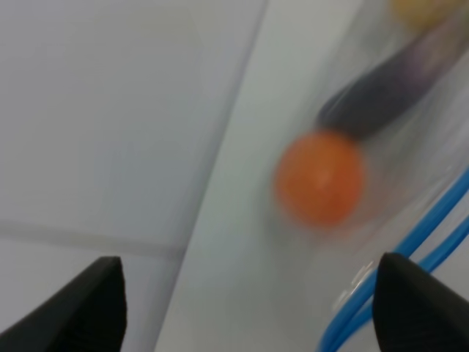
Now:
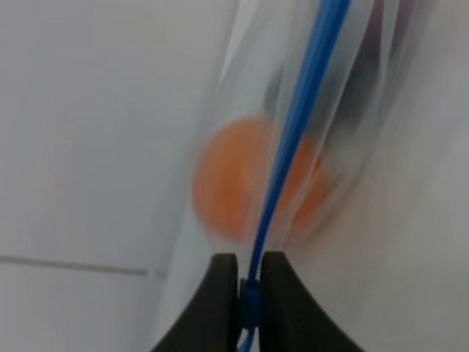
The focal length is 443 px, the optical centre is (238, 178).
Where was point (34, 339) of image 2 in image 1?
hidden
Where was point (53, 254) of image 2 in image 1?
[89, 223]
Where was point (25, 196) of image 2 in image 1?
[70, 171]
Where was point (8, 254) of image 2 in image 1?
[51, 221]
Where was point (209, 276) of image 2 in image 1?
on the gripper
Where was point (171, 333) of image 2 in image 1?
on the gripper
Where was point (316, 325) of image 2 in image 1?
on the gripper
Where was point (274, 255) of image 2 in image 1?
on the gripper
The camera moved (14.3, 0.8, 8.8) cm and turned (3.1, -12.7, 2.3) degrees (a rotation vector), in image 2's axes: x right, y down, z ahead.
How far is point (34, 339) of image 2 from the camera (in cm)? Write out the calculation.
Same point in image 1: hidden, so can't triangulate
Depth ≈ 48.5 cm
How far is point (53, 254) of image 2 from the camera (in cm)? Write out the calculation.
Same point in image 1: (89, 223)
Lens distortion: small
With the camera's turn undone = (89, 223) rotated by (-3.1, 12.7, -2.3) degrees = (194, 249)
Parallax in x = 194 - 53 = 141 px
Pixels from centre = 194 - 238 = -44 px
Depth = (focal length · move right - pixels from centre · move ahead) / parallax = (443 · 14.3 - (-44) · 8.8) / 141 = (6334.9 - (-387.2)) / 141 = 6722.1 / 141 = 47.7 cm
